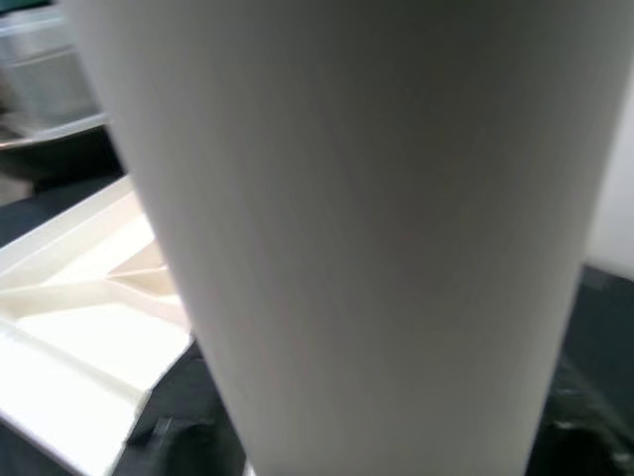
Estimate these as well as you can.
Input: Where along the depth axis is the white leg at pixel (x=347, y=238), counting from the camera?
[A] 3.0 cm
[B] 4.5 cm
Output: B
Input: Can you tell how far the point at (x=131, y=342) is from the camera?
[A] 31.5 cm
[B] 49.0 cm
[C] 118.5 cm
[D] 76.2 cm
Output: A
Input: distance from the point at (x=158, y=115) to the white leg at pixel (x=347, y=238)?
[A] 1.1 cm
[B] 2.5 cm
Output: B
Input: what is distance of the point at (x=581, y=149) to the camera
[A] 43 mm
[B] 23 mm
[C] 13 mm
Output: A
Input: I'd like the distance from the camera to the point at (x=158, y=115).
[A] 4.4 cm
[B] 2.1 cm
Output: A
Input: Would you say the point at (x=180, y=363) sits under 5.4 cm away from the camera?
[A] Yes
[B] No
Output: B
